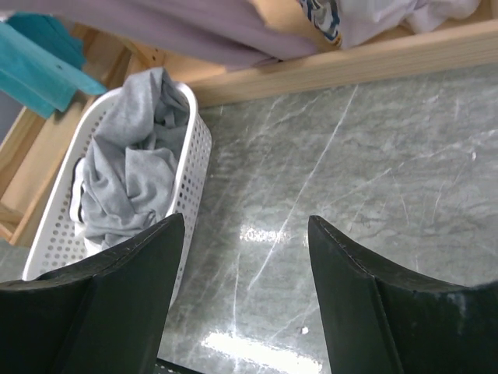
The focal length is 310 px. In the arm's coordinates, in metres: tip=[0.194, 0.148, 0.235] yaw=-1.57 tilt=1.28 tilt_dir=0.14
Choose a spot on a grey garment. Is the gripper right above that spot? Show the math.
Grey garment: pixel (134, 152)
Where the gripper would land: (337, 269)
Error right in the picture ≈ -0.214 m
Error up in the picture ≈ 0.139 m
Picture right, in the arm's axes = (cos(yaw), sin(yaw)) = (cos(-1.57), sin(-1.57)) = (0.001, -1.000)
Picture up, in the arm's axes = (-sin(yaw), cos(yaw)) = (1.000, 0.001)
Move = error right · picture right + error up · picture up = -0.214 · (0.001, -1.000) + 0.139 · (1.000, 0.001) = (0.139, 0.214) m
New position = tip + move = (0.194, 0.148) + (0.139, 0.214) = (0.333, 0.362) m
Distance to move = √(0.139² + 0.214²) = 0.255 m
Lined up (within 0.02 m)? 0.255 ≥ 0.02, so no
